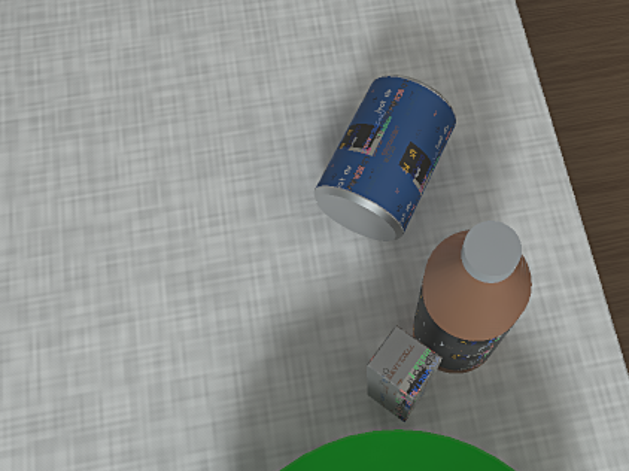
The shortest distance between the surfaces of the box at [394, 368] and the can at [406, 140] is 86 millimetres.
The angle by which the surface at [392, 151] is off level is 13°.
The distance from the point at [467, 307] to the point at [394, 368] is 58 millimetres.
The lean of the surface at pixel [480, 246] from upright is 90°.
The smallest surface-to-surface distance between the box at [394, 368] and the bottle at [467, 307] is 15 millimetres.
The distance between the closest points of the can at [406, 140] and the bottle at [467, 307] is 44 millimetres.
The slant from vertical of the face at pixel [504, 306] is 25°.
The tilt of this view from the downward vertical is 20°.
